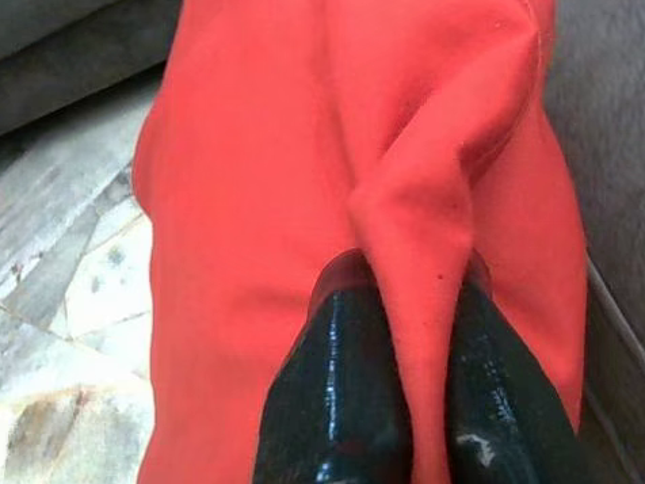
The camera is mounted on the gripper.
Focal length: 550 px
estimated depth of the point at [264, 212] ... 133 mm
the point at [3, 95] to the point at [331, 172] depth separation ... 808 mm
the point at [264, 212]–the point at [590, 90] distance ... 94 mm
